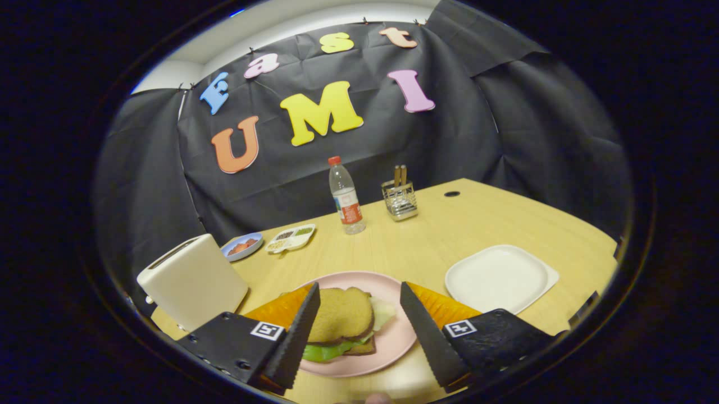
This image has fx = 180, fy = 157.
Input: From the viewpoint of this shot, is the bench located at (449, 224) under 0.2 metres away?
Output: No
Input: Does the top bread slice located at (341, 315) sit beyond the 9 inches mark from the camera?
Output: No
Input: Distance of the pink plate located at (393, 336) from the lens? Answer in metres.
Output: The pink plate located at (393, 336) sits about 0.141 metres away.
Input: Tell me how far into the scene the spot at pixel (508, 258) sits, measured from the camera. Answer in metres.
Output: Depth: 0.199 metres.
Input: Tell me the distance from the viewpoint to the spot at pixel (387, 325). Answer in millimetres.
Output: Somewhere near 160 millimetres.
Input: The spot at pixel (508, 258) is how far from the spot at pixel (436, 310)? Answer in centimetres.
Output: They're about 20.9 centimetres apart.
